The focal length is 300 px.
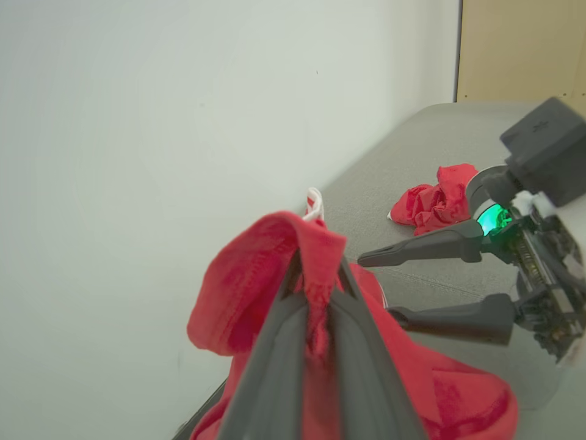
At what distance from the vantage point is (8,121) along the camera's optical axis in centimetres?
33.9

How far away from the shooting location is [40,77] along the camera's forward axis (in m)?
0.349

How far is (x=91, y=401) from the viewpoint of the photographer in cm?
47.5

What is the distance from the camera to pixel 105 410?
1.627ft

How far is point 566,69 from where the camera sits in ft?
3.686

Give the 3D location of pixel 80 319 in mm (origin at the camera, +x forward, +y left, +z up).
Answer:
(442, 298, -141)

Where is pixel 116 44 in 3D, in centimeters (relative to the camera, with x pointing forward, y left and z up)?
(39.7, 23.2, 23.0)

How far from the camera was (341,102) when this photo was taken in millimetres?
792

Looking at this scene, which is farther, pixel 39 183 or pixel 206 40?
pixel 206 40

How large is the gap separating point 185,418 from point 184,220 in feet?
1.364

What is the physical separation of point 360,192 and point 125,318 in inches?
19.44

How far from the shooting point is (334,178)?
2.784 feet

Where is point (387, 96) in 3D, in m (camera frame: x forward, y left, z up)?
(0.994, -0.328, 0.428)

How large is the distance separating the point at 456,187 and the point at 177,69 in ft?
1.473

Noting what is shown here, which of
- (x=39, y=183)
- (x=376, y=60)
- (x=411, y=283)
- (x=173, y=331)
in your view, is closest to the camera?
(x=39, y=183)

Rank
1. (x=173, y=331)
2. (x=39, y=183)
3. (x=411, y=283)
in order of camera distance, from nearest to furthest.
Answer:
1. (x=39, y=183)
2. (x=411, y=283)
3. (x=173, y=331)

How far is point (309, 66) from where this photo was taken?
66.9 cm

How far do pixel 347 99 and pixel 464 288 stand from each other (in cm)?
60.0

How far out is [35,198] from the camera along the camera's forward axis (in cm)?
37.4

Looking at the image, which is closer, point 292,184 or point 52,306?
point 52,306

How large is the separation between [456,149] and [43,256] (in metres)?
0.856

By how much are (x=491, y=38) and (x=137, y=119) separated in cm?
163.0

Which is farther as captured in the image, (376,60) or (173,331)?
(376,60)
